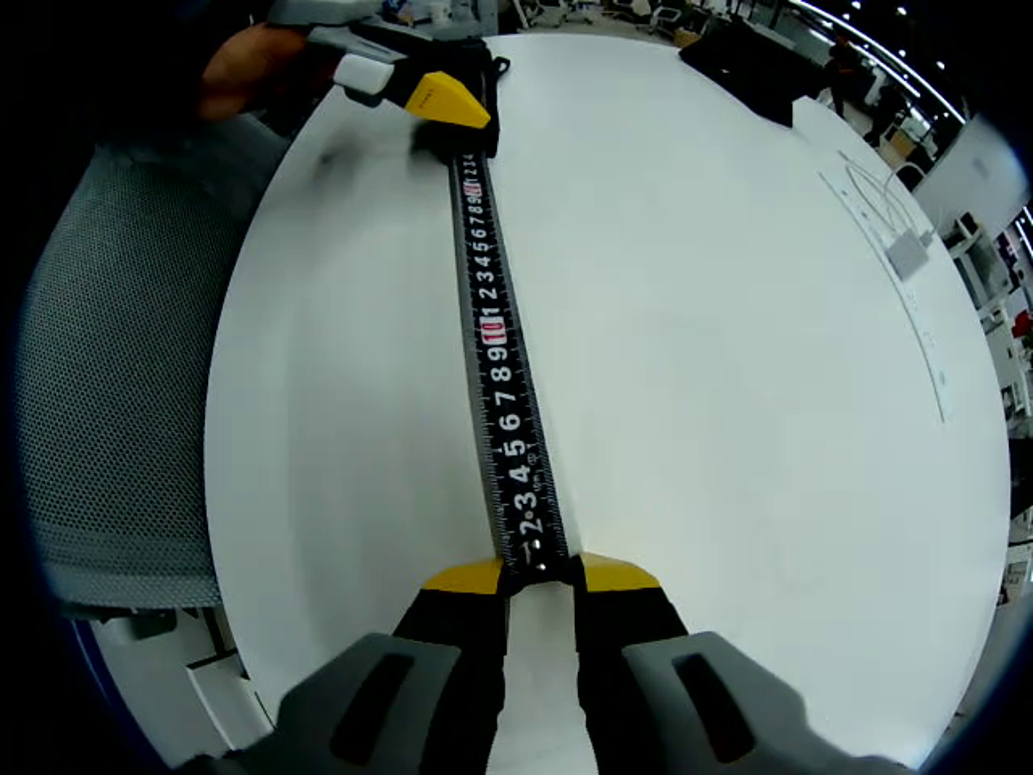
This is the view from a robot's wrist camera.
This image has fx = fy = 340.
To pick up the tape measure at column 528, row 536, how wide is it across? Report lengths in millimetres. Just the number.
24
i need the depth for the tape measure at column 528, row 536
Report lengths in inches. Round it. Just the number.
4
